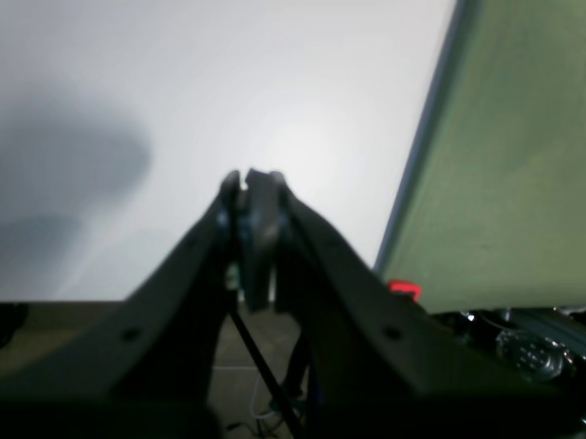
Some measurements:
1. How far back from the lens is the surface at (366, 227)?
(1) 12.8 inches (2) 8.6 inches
(2)
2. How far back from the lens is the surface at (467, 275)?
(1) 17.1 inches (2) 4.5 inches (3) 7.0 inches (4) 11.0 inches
(4)
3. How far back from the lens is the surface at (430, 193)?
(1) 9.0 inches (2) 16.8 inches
(1)
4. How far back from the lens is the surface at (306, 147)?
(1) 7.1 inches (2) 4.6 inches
(1)
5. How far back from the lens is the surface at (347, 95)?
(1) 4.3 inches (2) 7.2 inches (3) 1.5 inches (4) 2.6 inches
(2)
